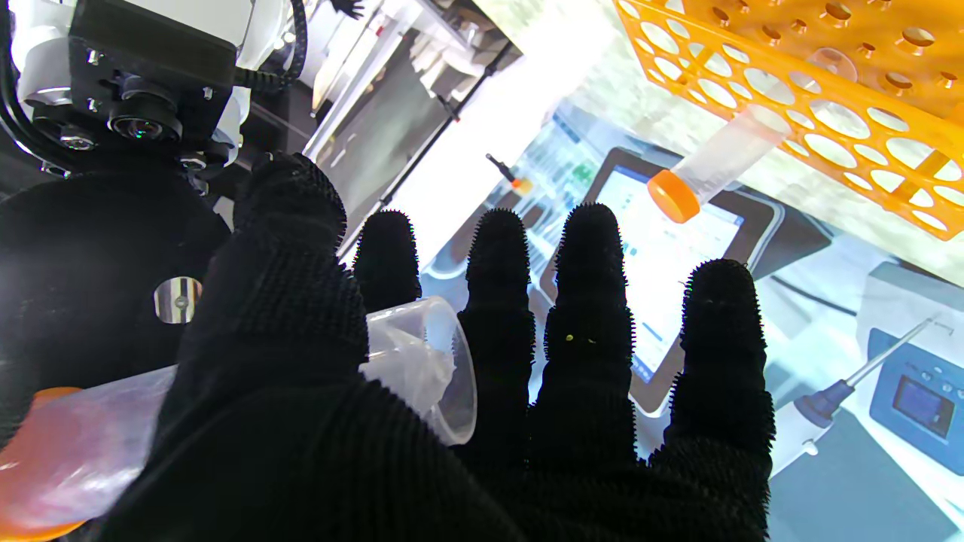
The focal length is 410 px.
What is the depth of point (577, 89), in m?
0.80
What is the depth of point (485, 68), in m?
1.50
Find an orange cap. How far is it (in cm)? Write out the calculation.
Position in the image: (674, 196)
Edges: (655, 175), (691, 217)
Apparent size = √((691 − 655)² + (217 − 175)²) = 55 px
Actual size ≈ 3.4 cm
Distance = focal length × actual size ÷ apparent size = 410 × 3.4 ÷ 55 = 25.3 cm
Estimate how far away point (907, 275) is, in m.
0.50
